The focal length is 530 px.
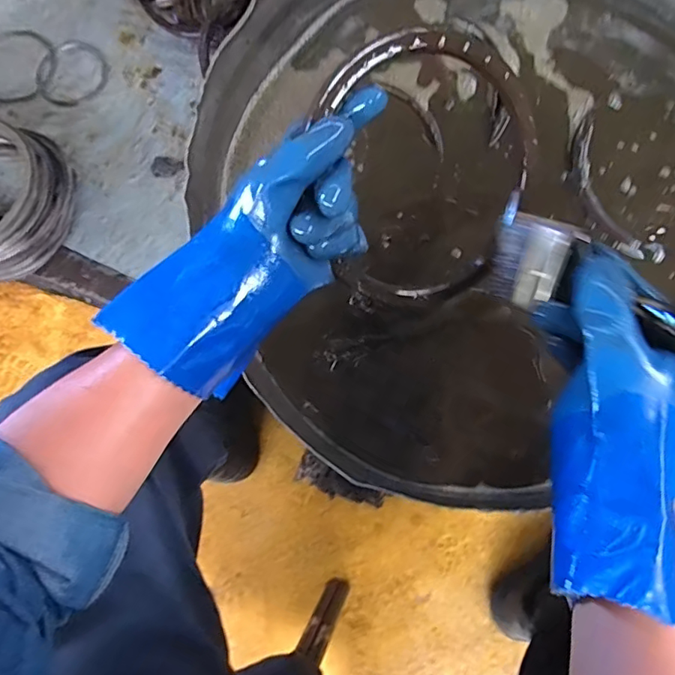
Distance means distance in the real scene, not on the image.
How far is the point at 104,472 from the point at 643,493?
0.305 meters

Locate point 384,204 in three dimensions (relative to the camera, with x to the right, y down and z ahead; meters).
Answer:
(0.050, -0.131, 0.532)

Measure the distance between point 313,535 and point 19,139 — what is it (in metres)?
0.688

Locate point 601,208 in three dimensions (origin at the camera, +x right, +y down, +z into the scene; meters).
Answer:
(0.263, -0.127, 0.504)

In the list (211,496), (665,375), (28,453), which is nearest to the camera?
(665,375)

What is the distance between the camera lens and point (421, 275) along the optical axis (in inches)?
20.74

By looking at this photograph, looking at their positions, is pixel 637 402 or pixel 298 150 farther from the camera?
pixel 298 150

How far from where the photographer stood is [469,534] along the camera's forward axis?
0.751 metres

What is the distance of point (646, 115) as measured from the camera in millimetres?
516

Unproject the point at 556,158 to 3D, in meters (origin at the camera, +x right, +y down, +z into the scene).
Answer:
(0.223, -0.180, 0.522)

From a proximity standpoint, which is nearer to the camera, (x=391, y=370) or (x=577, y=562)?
(x=577, y=562)

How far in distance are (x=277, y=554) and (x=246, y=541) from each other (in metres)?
0.050

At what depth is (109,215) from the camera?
877 millimetres

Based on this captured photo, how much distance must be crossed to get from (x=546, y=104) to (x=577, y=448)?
0.399 m

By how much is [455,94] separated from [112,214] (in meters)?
0.572

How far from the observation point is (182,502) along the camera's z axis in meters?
0.451

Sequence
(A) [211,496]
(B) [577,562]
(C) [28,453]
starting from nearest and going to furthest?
(B) [577,562], (C) [28,453], (A) [211,496]

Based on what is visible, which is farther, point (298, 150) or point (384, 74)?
point (384, 74)

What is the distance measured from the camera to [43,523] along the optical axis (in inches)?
11.91

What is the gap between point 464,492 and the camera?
1.553 feet

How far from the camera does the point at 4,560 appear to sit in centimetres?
29.3

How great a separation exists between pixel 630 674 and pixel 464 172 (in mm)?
440

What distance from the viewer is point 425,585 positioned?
0.753m
